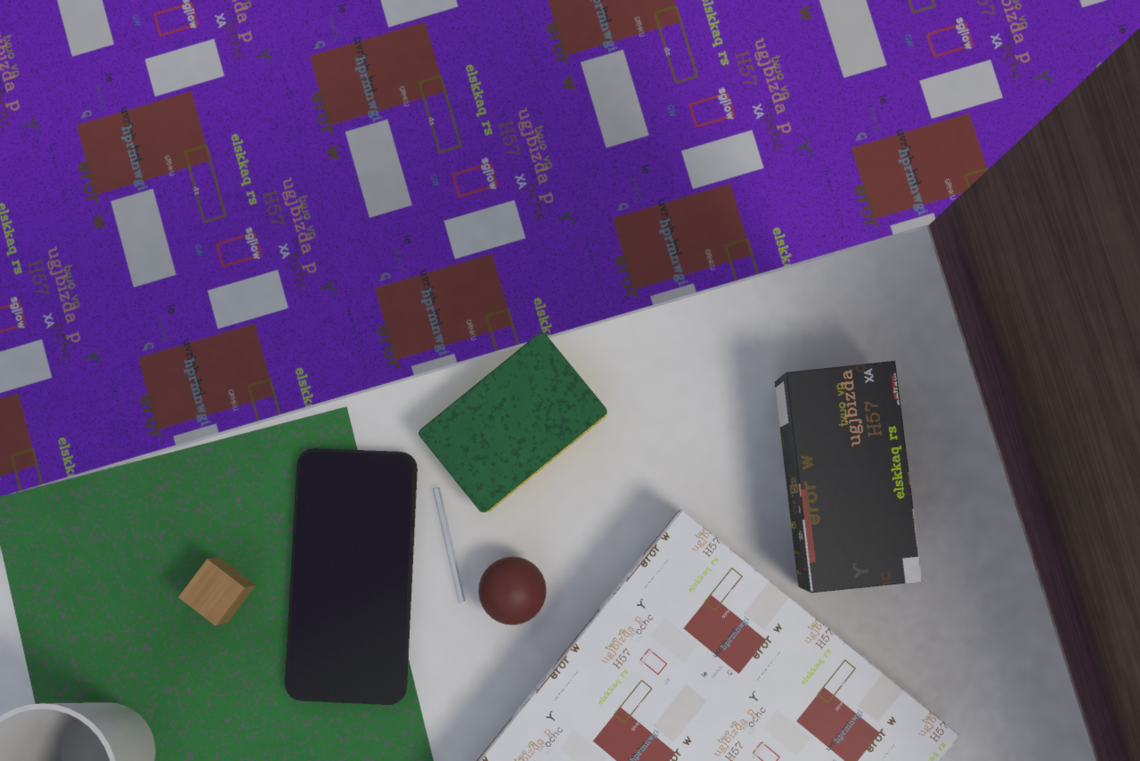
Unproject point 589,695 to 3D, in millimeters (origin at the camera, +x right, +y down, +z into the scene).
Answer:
(12, 191, 924)

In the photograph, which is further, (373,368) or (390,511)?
(373,368)

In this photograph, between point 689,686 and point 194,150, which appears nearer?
point 689,686

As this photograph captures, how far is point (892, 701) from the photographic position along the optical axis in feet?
3.009

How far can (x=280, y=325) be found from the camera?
1734mm

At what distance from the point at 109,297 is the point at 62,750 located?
858 mm

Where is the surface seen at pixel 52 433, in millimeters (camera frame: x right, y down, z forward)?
(-588, 60, 1733)

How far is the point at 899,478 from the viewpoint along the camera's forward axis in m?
0.909

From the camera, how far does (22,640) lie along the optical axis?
99.0 centimetres

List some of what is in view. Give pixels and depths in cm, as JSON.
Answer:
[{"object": "sponge", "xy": [513, 422], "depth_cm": 96.2}, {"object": "ball", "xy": [512, 590], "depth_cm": 94.0}]

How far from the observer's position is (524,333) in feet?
5.653

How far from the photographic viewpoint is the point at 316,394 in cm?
172.6

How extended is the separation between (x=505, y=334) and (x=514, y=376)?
0.762 m

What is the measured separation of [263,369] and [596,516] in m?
0.837

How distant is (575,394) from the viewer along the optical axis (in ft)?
3.157

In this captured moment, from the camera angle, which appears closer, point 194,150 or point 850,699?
point 850,699

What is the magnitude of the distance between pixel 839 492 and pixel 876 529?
0.031m

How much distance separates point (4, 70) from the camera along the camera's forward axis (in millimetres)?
1771
